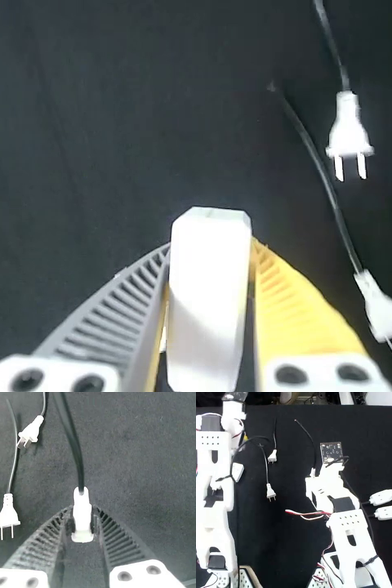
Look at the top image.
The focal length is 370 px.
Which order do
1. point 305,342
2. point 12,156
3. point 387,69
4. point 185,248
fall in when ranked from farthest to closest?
1. point 12,156
2. point 387,69
3. point 185,248
4. point 305,342

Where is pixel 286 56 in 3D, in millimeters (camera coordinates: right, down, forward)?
(52, -81, 212)

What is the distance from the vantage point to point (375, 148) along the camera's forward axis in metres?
0.212

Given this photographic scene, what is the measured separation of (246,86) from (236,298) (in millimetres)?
147

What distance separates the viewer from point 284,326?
0.295 ft

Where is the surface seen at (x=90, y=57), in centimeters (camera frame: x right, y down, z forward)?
(-6.4, -8.4, 22.7)

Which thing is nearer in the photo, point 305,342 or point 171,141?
point 305,342

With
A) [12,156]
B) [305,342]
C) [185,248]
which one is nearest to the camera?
[305,342]

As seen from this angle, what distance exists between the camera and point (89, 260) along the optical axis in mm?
242

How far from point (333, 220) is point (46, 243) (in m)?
0.181

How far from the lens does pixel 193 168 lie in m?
0.226

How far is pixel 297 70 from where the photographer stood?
21.2 cm

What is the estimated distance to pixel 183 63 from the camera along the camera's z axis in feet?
0.722

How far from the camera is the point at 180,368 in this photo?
0.365ft

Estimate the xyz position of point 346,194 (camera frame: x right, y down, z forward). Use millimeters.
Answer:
(89, -1, 217)

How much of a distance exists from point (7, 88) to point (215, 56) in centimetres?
13.1

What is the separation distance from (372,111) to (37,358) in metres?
0.204

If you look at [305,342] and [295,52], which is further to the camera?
[295,52]

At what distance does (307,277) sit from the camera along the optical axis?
226 millimetres

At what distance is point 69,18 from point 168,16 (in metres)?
0.060

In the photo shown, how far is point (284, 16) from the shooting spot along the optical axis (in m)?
0.210

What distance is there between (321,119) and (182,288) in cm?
14.9

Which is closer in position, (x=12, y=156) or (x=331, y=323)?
(x=331, y=323)
